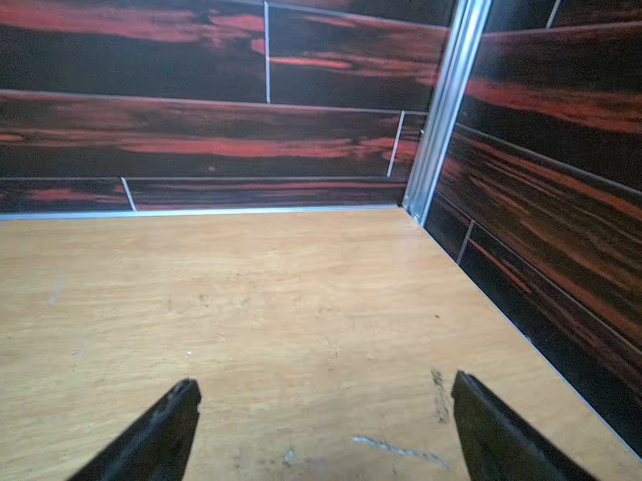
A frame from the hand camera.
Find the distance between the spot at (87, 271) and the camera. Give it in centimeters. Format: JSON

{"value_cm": 30.4}

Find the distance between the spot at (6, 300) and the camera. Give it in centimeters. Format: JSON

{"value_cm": 26.0}

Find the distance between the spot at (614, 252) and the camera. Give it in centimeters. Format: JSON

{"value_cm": 25.5}

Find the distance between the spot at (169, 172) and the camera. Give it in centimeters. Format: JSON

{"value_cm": 41.8}

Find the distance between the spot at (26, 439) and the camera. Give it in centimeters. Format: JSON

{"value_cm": 17.3}

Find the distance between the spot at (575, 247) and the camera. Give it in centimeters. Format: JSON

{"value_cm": 28.4}

